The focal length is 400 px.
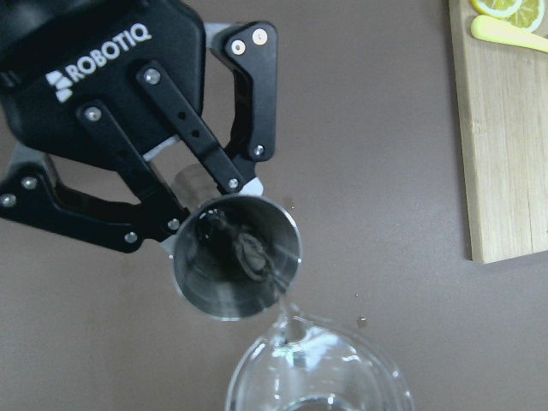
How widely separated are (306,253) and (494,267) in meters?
0.221

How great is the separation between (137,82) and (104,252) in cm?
23.9

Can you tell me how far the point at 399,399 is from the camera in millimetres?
420

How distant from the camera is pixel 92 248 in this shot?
0.343m

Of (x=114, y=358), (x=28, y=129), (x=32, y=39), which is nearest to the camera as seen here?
(x=32, y=39)

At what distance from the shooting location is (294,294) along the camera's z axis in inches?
15.29

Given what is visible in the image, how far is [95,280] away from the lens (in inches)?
13.58

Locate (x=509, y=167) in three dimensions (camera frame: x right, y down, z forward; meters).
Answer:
(0.247, -0.039, 0.416)

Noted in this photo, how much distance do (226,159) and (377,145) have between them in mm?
263

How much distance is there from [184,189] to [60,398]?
26.8cm

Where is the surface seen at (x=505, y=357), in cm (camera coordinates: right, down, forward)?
(26.5, 17.6, 45.3)

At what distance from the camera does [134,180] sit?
0.520 feet

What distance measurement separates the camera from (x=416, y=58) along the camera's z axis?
402 mm

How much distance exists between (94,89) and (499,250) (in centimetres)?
42.1

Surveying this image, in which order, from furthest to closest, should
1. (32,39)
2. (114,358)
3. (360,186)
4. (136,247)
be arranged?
(360,186) > (114,358) > (136,247) > (32,39)

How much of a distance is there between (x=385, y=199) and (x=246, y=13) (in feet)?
0.732

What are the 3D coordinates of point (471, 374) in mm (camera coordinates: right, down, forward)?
(220, 191, 443)

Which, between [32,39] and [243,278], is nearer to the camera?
[32,39]

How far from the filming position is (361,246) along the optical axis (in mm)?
402

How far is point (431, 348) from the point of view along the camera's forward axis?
42.9 centimetres

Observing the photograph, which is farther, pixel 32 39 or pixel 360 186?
pixel 360 186

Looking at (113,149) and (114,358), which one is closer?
(113,149)

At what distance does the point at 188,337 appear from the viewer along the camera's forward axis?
0.367 metres
